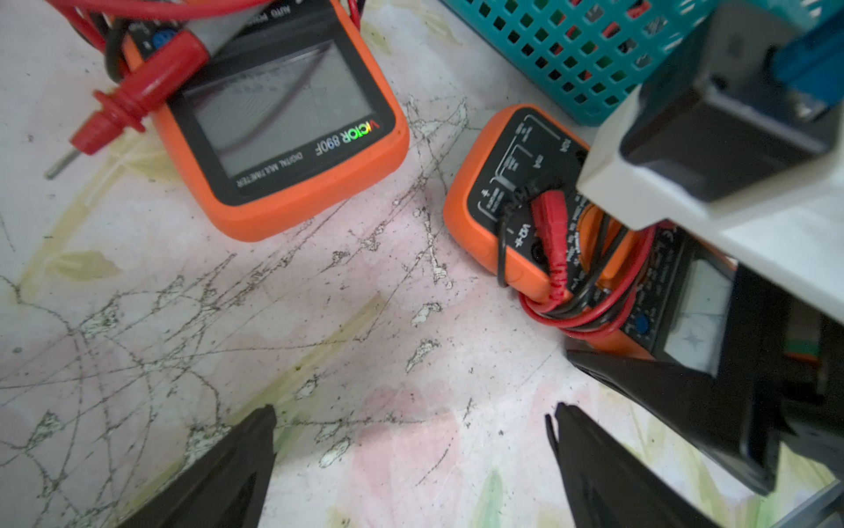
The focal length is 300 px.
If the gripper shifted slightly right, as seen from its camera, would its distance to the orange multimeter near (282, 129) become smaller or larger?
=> larger
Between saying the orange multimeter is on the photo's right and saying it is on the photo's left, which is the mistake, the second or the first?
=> the first
